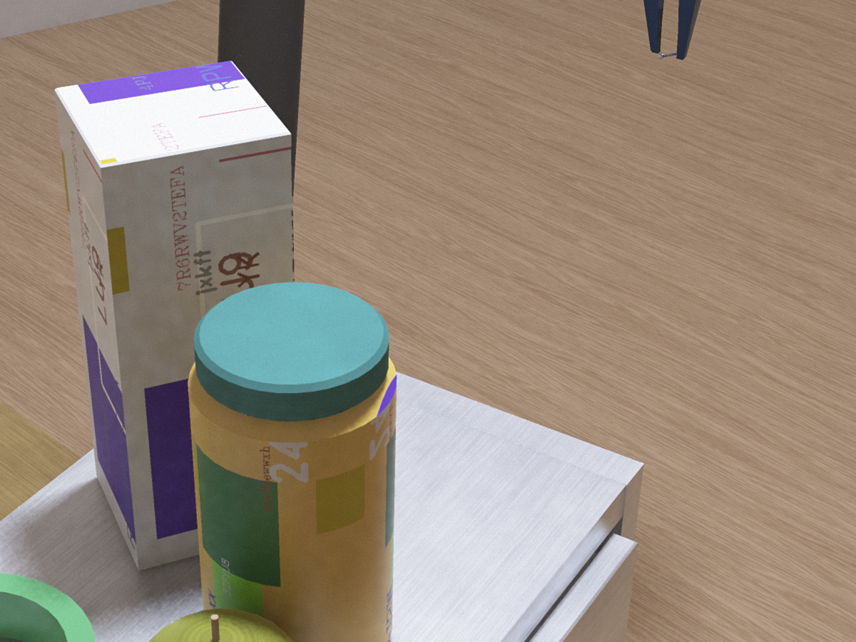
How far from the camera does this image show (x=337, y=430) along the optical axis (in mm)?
545

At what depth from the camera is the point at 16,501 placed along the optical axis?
1.487m

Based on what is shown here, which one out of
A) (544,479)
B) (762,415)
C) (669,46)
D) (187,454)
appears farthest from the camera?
(669,46)

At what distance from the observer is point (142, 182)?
22.54 inches

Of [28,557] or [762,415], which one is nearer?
[28,557]

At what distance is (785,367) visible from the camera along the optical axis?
11.027 ft

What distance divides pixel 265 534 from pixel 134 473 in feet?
0.311

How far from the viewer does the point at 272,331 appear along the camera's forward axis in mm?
559

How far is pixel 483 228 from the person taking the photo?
3800 millimetres

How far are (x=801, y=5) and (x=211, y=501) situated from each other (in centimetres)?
466.9

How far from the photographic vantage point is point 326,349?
55.1 cm

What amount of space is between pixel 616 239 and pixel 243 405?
10.762 ft

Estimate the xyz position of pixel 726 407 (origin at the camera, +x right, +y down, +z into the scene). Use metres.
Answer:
(0.588, 0.171, 3.240)

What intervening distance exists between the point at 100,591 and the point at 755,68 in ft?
13.571

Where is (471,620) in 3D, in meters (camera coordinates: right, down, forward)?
(0.017, 0.118, 0.646)

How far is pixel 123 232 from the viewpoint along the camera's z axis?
580mm

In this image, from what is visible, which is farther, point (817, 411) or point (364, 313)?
point (817, 411)
